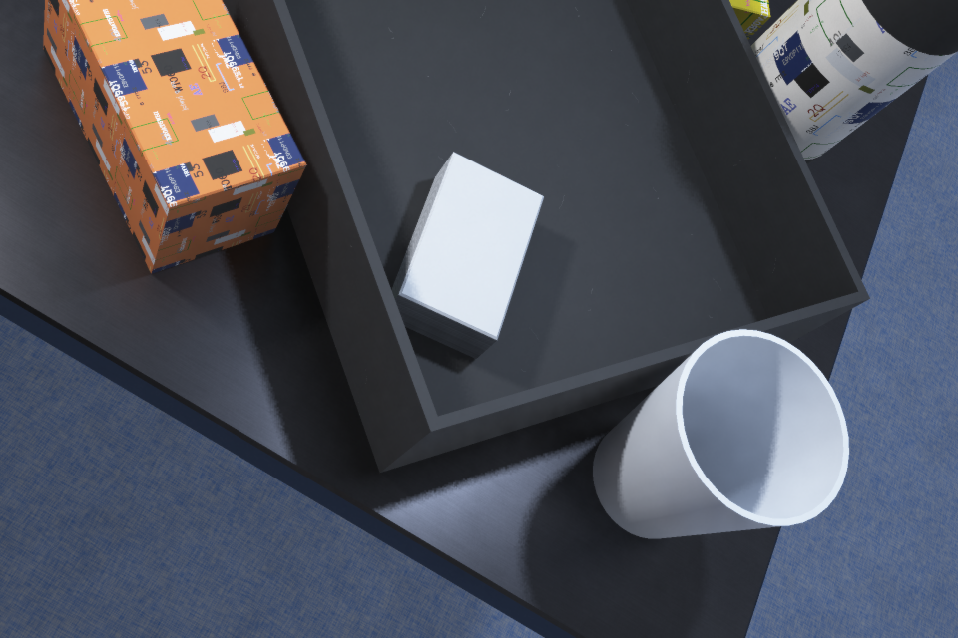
Judge whether the box @ [175, 122] lies more than 0.3 m away from the camera. Write 1 for yes and 0 for no. Answer: 1
What's the depth of the cup @ [736, 439] in this frame? Answer in metres. Answer: 0.562 m
depth of the spot at pixel [775, 258]
Answer in metres. Answer: 0.629 m
Say whether the block @ [465, 256] sits closer to the lens than the spot at pixel [108, 600] does. Write 1 for yes and 0 for no. Answer: 1
Now determine: the spot at pixel [178, 199] or the spot at pixel [875, 126], which is farther from the camera? Answer: the spot at pixel [875, 126]
